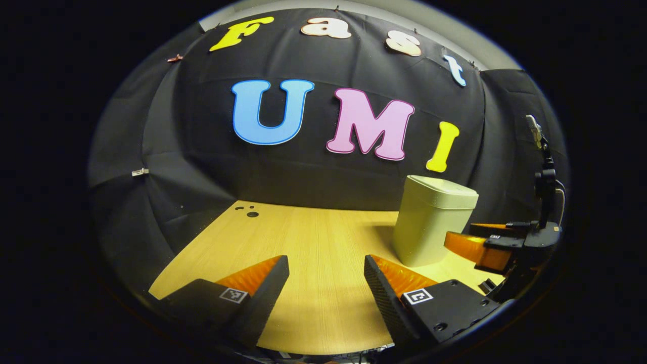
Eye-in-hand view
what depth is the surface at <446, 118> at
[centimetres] 57.1 centimetres
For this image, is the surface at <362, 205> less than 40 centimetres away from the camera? no
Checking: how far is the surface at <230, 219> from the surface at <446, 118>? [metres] 1.151 metres
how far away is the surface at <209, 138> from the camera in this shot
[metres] 0.562 metres
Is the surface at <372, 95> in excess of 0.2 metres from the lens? yes
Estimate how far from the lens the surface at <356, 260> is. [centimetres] 44.4 centimetres
